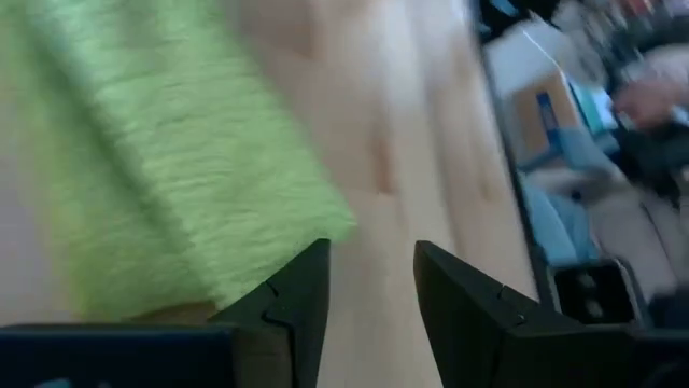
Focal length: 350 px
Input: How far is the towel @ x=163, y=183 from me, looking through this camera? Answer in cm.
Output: ~10.0 centimeters
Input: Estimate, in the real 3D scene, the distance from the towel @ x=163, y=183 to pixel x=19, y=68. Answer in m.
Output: ~0.049 meters
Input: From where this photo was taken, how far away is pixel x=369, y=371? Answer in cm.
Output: ~13.8 centimeters
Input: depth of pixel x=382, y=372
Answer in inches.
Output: ~5.6 inches
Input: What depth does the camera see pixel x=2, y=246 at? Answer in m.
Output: ~0.082 meters
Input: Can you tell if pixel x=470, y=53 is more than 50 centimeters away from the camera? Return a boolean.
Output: false
